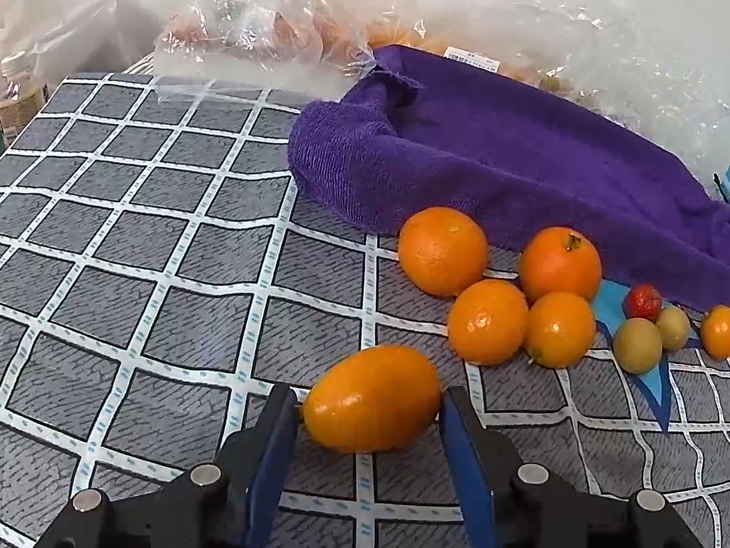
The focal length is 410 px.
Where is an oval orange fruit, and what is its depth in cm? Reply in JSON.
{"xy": [491, 312], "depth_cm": 14.4}
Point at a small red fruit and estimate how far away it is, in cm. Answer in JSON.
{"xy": [642, 300], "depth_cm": 18.7}
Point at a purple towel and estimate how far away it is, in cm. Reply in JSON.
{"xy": [427, 131], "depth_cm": 27.0}
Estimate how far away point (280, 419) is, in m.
0.100
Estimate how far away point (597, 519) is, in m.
0.064
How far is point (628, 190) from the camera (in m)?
0.300
